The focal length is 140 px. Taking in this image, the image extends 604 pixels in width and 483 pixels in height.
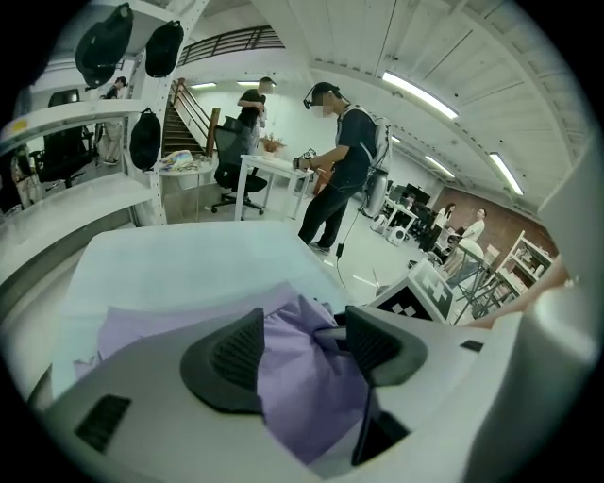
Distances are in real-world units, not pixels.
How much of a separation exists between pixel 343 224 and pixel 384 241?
1.03m

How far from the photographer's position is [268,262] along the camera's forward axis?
13.54 inches

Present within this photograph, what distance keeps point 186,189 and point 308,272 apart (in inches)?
66.86

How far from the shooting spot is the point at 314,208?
3.926ft

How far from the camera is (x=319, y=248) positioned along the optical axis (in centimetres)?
164.3

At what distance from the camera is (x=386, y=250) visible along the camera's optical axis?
244.7 centimetres

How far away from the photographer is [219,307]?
21.2 cm

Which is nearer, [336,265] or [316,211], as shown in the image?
[316,211]

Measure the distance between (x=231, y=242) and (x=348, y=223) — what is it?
2833mm

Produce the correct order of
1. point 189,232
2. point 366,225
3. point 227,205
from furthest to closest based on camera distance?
point 366,225
point 227,205
point 189,232

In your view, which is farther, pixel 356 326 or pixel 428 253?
pixel 428 253

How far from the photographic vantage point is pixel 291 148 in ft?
11.69

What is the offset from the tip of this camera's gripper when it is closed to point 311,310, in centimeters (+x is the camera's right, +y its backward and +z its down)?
(1.0, -13.8, 7.7)

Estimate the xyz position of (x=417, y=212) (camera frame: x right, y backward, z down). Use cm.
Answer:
(330.3, -338.0, -80.3)

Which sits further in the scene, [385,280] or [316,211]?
[385,280]

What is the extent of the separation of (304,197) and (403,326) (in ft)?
11.46

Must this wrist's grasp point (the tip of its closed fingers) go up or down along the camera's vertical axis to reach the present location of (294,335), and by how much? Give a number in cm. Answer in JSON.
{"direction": "down", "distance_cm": 10.6}

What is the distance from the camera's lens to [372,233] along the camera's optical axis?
290.8cm

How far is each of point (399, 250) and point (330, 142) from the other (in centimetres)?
322.3

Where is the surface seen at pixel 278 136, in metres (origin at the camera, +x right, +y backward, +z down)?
(-0.658, -3.455, -2.952)

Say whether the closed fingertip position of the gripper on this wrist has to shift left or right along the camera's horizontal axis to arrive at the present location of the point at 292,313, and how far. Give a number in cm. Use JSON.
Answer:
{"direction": "left", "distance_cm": 2.6}

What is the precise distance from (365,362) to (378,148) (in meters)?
1.24

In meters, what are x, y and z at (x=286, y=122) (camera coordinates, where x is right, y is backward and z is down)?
(-0.436, -3.244, -3.284)

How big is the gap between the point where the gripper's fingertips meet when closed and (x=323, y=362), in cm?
15.8

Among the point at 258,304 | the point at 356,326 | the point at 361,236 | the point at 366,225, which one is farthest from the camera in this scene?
the point at 366,225

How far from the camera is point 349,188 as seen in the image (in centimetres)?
106.0

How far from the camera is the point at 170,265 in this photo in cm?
23.2
